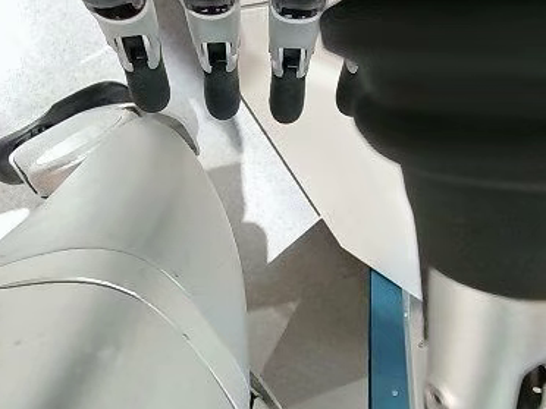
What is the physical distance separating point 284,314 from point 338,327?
0.336 ft

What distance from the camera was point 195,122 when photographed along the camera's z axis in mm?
587

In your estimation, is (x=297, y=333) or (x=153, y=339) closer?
(x=153, y=339)

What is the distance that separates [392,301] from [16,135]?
463 mm

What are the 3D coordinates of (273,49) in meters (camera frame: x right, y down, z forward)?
(0.000, -0.054, 0.160)

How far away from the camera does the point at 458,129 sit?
5.9 cm

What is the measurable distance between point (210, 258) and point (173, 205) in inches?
1.16

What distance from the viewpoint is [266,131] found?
0.60m

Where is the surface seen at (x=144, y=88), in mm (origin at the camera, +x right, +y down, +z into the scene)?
(-45, -41, 161)

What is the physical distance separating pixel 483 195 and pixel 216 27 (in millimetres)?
110

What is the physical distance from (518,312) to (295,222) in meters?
0.59

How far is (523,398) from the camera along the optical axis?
89 mm

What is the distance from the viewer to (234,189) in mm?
623

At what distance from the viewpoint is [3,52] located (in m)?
0.50

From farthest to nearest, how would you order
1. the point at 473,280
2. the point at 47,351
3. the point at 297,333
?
the point at 297,333, the point at 47,351, the point at 473,280

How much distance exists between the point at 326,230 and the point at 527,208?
0.62 m

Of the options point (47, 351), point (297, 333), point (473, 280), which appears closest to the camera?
point (473, 280)

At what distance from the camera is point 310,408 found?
2.585 ft

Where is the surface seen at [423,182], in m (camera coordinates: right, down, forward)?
(0.022, -0.003, 0.067)

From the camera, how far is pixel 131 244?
15.5 cm

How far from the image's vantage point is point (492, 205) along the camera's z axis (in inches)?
2.49

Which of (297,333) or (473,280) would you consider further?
(297,333)
